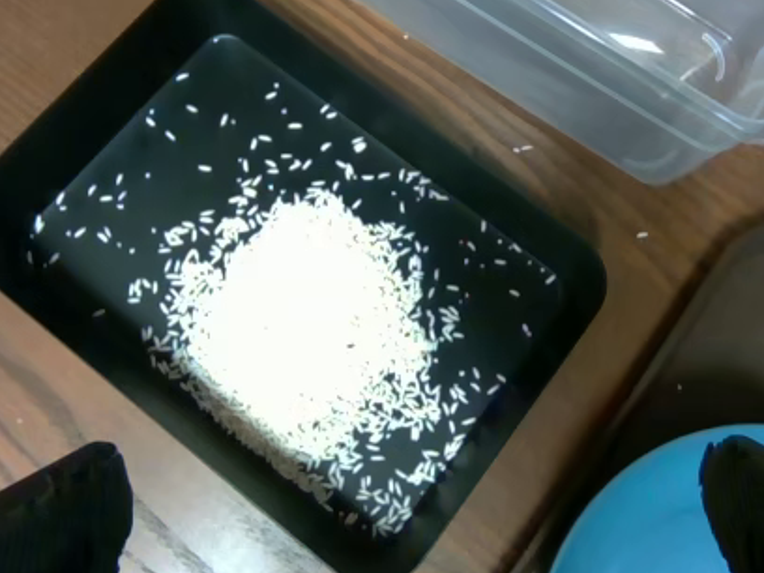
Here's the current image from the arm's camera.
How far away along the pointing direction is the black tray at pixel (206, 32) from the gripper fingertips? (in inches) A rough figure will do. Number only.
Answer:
11
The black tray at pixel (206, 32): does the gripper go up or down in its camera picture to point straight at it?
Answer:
up
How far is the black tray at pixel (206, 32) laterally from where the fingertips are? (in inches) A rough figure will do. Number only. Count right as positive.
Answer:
-5
